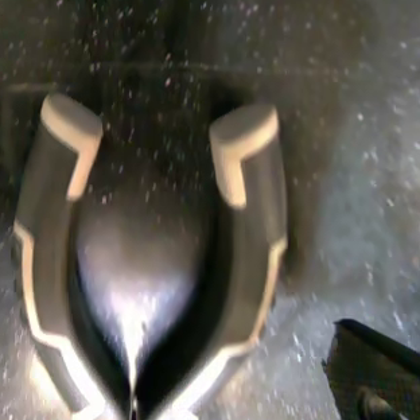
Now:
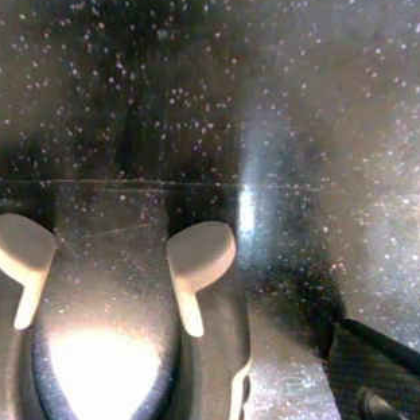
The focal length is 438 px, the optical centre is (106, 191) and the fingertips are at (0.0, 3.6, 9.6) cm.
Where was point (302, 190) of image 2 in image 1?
[340, 76]
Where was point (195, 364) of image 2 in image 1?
[235, 236]
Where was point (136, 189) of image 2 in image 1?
[181, 74]
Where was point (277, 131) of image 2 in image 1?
[320, 13]
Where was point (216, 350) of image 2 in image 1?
[256, 220]
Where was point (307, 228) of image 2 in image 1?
[343, 116]
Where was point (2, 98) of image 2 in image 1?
out of view
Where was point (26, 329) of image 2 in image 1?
[77, 202]
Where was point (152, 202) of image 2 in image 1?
[196, 88]
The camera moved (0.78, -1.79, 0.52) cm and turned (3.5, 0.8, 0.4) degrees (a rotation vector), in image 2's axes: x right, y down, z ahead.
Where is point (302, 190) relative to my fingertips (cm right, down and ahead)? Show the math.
In image 1: (340, 76)
Lens distortion: small
Corrected for the turn = (340, 76) rotated by (-3.5, -0.8, -0.4) degrees = (328, 103)
Parallax in y = 103 - 190 = -87 px
Pixels from centre = 103 - 191 = -88 px
Depth = (focal length * move down - pixels from centre * move ahead) / parallax = (438 * (-1.79) - (-88) * 0.52) / (-87) = (-784.02 - (-45.76)) / (-87) = -738.26 / (-87) = 8.5 cm
Right of the camera = (x - centre x) * depth / focal length = (302 - 106) * 8.5 / 438 = 3.8 cm
Down from the camera = (y - centre y) * depth / focal length = (190 - 191) * 8.5 / 438 = 0.0 cm
Offset = (right, down, depth) - fingertips = (3.8, 0.0, 8.5) - (0.0, 3.6, 9.6) = (3.8, -3.6, -1.1) cm
If I closed now, would that point be between the fingertips? no
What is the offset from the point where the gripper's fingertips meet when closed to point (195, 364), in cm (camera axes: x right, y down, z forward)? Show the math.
In image 1: (235, 236)
Lens distortion: small
Corrected for the turn = (235, 236) rotated by (-3.5, -0.8, -0.4) degrees = (230, 262)
Parallax in y = 262 - 364 = -102 px
Pixels from centre = 262 - 191 = 71 px
Depth = (focal length * move down - pixels from centre * move ahead) / parallax = (438 * (-1.79) - 71 * 0.52) / (-102) = (-784.02 - 36.92) / (-102) = -820.94 / (-102) = 8.0 cm
Right of the camera = (x - centre x) * depth / focal length = (195 - 106) * 8.0 / 438 = 1.6 cm
Down from the camera = (y - centre y) * depth / focal length = (364 - 191) * 8.0 / 438 = 3.2 cm
Offset = (right, down, depth) - fingertips = (1.6, 3.2, 8.0) - (0.0, 3.6, 9.6) = (1.6, -0.4, -1.6) cm
If I closed now, would that point be between the fingertips? maybe
